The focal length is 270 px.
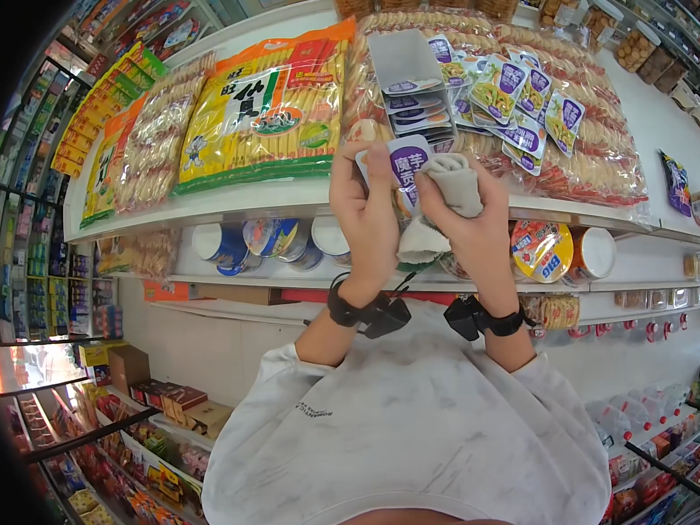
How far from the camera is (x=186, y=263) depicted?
0.863 m

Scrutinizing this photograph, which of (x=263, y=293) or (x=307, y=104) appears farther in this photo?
(x=263, y=293)

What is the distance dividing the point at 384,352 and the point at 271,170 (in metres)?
0.350

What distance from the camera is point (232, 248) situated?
0.646 meters

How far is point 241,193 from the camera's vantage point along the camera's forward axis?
1.471 ft

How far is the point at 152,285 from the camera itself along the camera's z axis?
43.77 inches

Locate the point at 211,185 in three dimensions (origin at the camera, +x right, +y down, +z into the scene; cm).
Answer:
(-26.9, -14.6, 46.0)

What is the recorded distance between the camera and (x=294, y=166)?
43.0cm

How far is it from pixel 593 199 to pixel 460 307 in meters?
0.305

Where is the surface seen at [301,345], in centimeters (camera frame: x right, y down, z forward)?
(-7.1, 11.5, 36.7)

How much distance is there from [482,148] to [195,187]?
51.4cm

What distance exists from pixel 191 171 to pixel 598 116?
0.804m

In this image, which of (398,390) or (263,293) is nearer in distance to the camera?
(398,390)

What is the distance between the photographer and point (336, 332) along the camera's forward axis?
354 millimetres

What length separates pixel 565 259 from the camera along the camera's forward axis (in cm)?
41.6

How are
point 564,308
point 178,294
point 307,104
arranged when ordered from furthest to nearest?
point 178,294
point 564,308
point 307,104

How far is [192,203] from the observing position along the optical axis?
1.529 ft

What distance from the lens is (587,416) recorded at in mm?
185

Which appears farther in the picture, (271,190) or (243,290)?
(243,290)

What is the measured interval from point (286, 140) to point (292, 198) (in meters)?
0.108

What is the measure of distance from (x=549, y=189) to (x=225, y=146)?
57.4cm

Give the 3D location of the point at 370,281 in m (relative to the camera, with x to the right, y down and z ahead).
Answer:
(0.020, 0.019, 0.267)

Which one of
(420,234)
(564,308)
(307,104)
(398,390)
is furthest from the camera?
(564,308)
